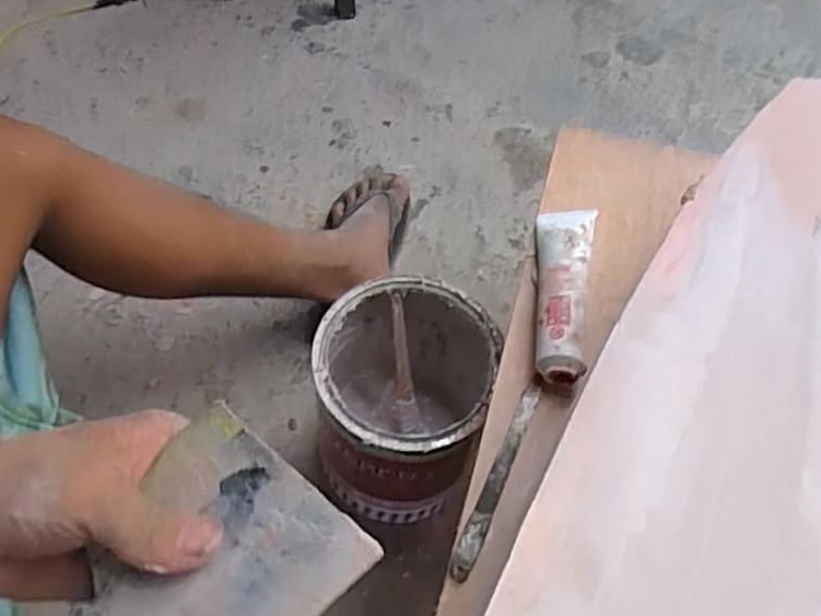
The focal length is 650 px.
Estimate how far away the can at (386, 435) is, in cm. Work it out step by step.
Opposite edges: (405, 276), (405, 525)
Real span: about 24.3 cm
Apparent span = 525 - 276 = 249 px
Depth = focal length * real span / apparent span = 650 * 24.3 / 249 = 63.4 cm
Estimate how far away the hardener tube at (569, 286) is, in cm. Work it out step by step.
Opposite edges: (566, 211), (553, 384)
Real span: about 13.4 cm
Apparent span = sqrt((566 - 553)^2 + (384 - 211)^2) = 173 px
Depth = focal length * real span / apparent span = 650 * 13.4 / 173 = 50.3 cm
